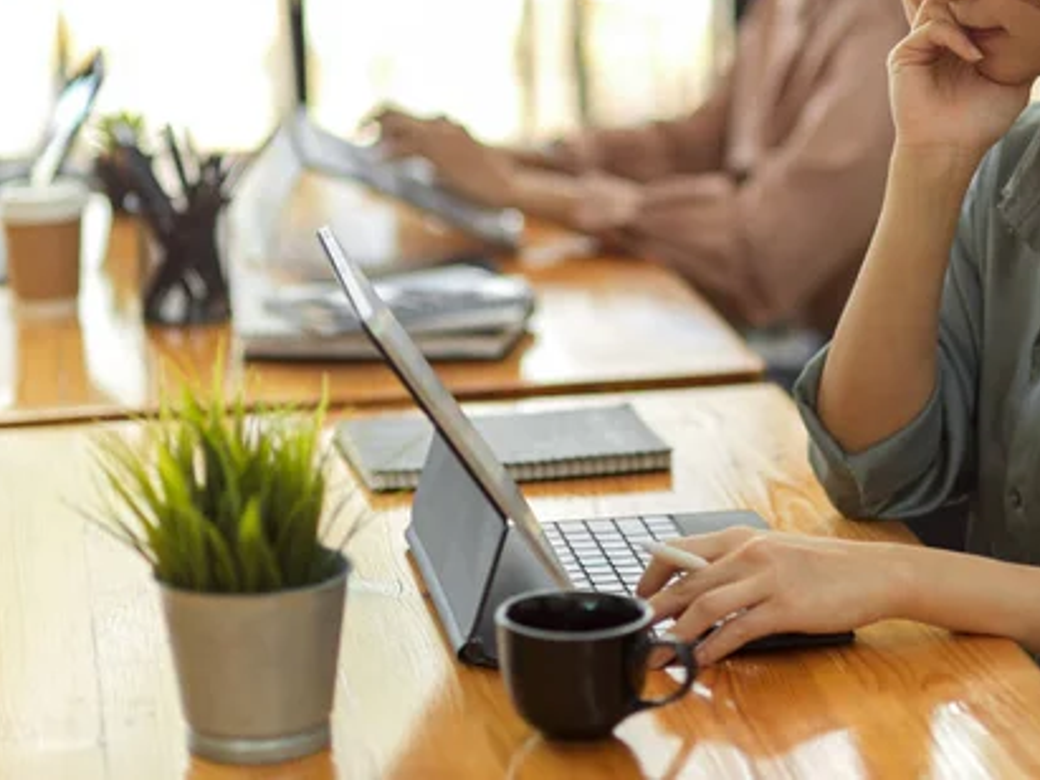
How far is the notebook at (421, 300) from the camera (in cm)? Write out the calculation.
Endpoints: (234, 311), (535, 311)
True size ≈ 27.0 cm
Size in pixels = 535 − 234 = 301 px
Focal length ≈ 2290 px
Depth = focal length × true size ÷ size in pixels = 2290 × 27.0 ÷ 301 = 205.4 cm
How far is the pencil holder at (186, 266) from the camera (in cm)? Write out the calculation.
Endpoints: (189, 209), (189, 327)
True size ≈ 11.2 cm
Size in pixels = 327 − 209 = 118 px
Depth = focal length × true size ÷ size in pixels = 2290 × 11.2 ÷ 118 = 217.4 cm
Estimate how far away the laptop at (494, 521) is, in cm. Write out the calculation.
Endpoints: (318, 232), (763, 529)
True size ≈ 30.9 cm
Size in pixels = √((763 − 318)² + (529 − 232)²) = 535 px
Depth = focal length × true size ÷ size in pixels = 2290 × 30.9 ÷ 535 = 132.3 cm
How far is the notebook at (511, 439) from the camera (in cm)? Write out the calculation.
Endpoints: (344, 456), (663, 439)
True size ≈ 23.7 cm
Size in pixels = √((663 − 344)² + (456 − 439)²) = 319 px
Depth = focal length × true size ÷ size in pixels = 2290 × 23.7 ÷ 319 = 170.1 cm
